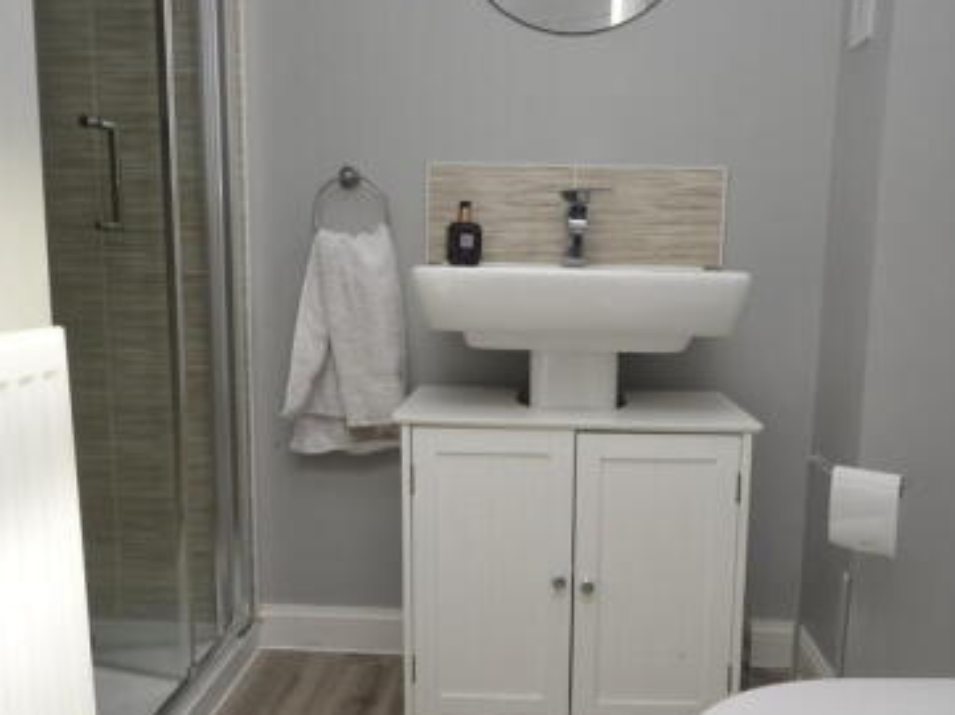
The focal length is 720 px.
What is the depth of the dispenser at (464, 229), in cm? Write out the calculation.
Edges: (464, 199), (464, 267)
Actual size ≈ 12.9 cm
Apparent size = 267 − 199 = 68 px
Depth = focal length × actual size / apparent size = 720 × 12.9 / 68 = 136.6 cm
